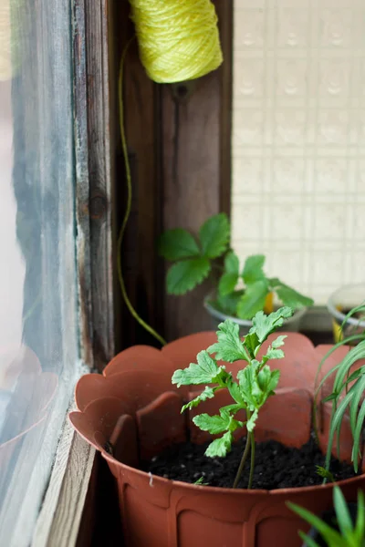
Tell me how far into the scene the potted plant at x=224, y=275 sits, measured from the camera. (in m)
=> Around 1.029 m.
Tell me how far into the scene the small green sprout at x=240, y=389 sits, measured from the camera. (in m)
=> Around 0.716 m.
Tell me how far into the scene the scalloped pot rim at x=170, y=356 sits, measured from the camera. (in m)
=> Around 0.910 m.
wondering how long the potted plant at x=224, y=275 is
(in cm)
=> 15.6 cm end to end.
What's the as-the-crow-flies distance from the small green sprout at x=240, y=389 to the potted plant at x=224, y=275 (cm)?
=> Around 32.1 cm.
